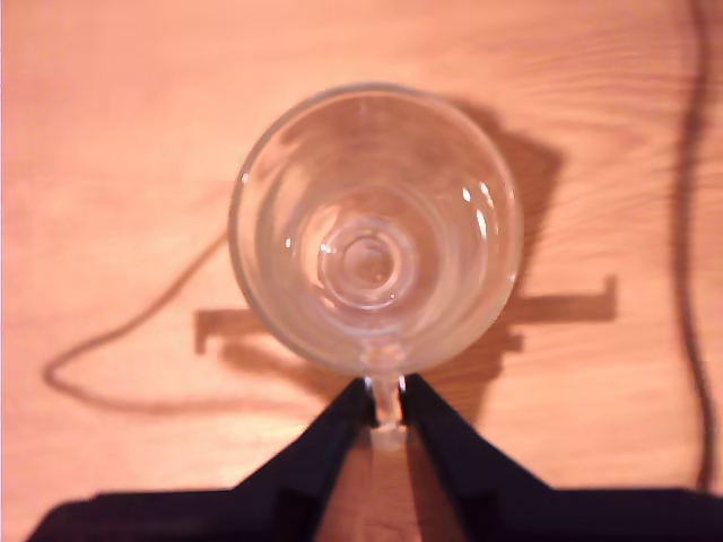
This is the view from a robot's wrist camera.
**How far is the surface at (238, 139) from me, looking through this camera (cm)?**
24.9 centimetres

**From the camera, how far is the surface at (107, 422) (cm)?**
23.7 centimetres

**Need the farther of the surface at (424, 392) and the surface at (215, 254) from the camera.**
The surface at (215, 254)

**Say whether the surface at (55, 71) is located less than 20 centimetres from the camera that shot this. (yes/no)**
No

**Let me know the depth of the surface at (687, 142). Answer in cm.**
24.8 centimetres

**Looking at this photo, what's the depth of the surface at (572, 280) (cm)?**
24.3 centimetres

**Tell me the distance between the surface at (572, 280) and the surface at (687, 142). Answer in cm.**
8.8 centimetres

